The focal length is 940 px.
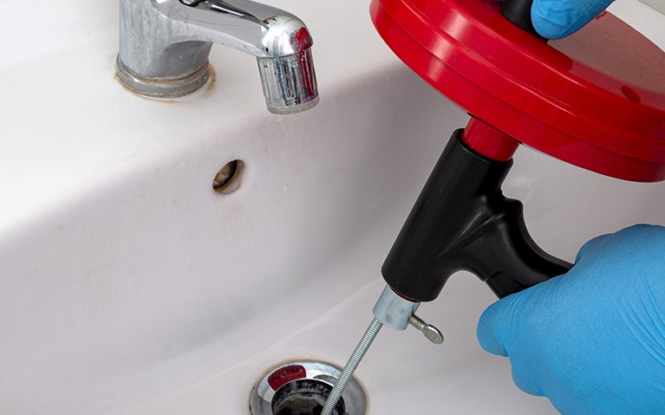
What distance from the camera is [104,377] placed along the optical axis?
54 centimetres

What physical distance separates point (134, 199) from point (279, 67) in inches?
4.6

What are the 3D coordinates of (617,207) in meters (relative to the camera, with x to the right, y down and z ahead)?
(0.19, 0.00, 0.62)

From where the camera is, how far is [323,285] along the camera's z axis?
65 cm

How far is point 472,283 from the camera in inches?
25.6

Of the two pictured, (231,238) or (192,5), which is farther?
(231,238)

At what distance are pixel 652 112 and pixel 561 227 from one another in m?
0.21

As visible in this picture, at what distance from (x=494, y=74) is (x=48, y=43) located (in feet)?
0.94

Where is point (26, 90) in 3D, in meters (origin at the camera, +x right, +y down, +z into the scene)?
(-0.17, -0.07, 0.54)

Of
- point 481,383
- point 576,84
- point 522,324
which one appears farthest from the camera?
point 481,383

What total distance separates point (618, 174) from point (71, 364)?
31 cm

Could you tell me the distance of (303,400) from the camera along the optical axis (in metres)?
0.60

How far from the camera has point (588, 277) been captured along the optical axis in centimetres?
48

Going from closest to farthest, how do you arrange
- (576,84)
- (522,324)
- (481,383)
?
(576,84) → (522,324) → (481,383)

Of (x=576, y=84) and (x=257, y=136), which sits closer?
(x=576, y=84)

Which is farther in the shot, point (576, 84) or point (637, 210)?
point (637, 210)

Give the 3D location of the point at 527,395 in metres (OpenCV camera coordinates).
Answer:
(0.12, 0.12, 0.58)

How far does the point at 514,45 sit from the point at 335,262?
267 millimetres

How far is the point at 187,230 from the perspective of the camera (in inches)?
21.8

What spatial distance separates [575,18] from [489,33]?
0.14 ft

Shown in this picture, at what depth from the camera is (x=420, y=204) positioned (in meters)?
0.50

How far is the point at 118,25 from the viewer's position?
593 mm

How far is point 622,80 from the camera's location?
46cm
